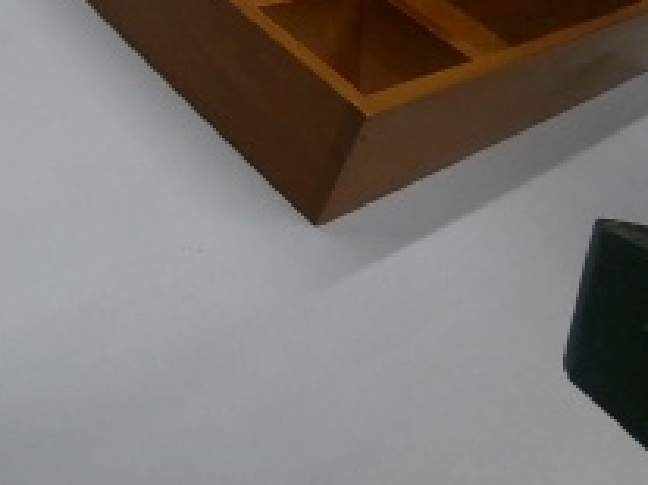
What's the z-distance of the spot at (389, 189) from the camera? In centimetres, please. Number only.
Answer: 26.4
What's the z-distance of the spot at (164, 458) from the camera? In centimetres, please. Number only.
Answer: 16.7
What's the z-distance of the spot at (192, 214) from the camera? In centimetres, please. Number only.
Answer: 22.8
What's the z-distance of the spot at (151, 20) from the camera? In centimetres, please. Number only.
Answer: 26.8
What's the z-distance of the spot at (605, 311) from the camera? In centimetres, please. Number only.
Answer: 9.6
